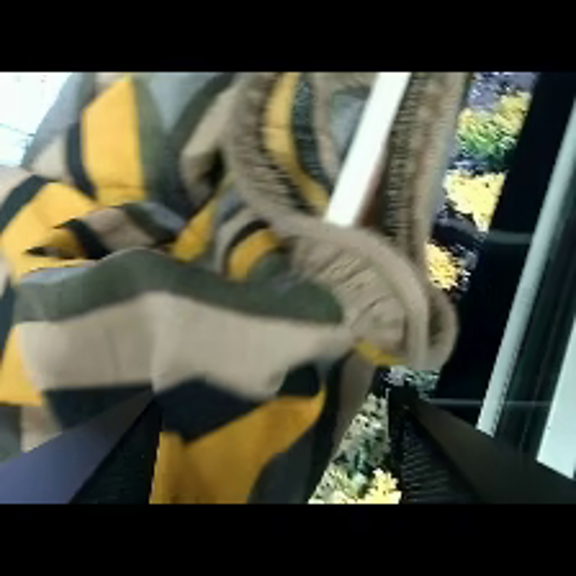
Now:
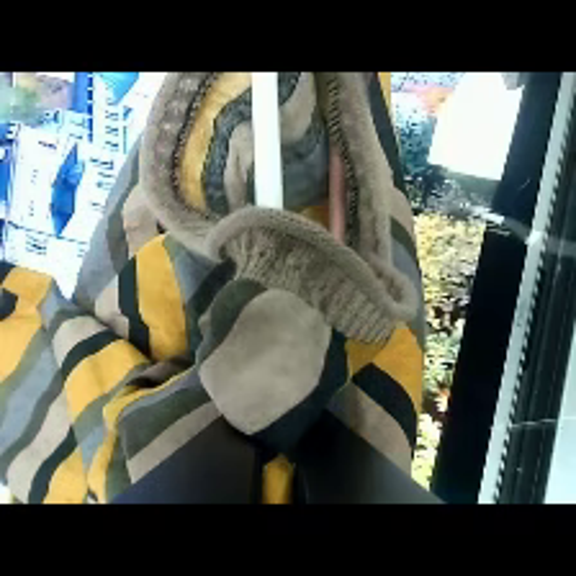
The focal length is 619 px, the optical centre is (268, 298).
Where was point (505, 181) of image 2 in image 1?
[524, 151]
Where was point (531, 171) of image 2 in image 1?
[552, 144]
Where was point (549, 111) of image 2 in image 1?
out of view
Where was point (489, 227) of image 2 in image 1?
[503, 200]
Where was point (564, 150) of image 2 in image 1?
out of view
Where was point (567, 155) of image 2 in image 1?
out of view
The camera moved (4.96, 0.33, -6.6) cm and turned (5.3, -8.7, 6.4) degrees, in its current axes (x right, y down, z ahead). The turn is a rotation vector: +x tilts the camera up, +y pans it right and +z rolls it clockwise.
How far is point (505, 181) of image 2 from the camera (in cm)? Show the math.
Match in image 1: (524, 151)
Lens distortion: small
Without the rotation = (524, 151) rotated by (-5.3, 8.7, -6.4) degrees = (619, 167)
Disparity in x = 619 − 505 = 114 px
Pixels from centre = 619 − 268 = 351 px
Depth = (focal length × move right − pixels from centre × move ahead) ÷ disparity = (619 × 4.96 − 351 × (-6.6)) ÷ 114 = (3070.24 − (-2316.6)) ÷ 114 = 5386.84 ÷ 114 = 47.3 cm
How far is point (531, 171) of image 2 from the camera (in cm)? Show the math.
Match in image 1: (552, 144)
Lens distortion: small
Without the rotation = (552, 144) rotated by (-5.3, 8.7, -6.4) degrees = (649, 156)
Disparity in x = 649 − 531 = 118 px
Pixels from centre = 649 − 268 = 381 px
Depth = (focal length × move right − pixels from centre × move ahead) ÷ disparity = (619 × 4.96 − 381 × (-6.6)) ÷ 118 = (3070.24 − (-2514.6)) ÷ 118 = 5584.84 ÷ 118 = 47.3 cm
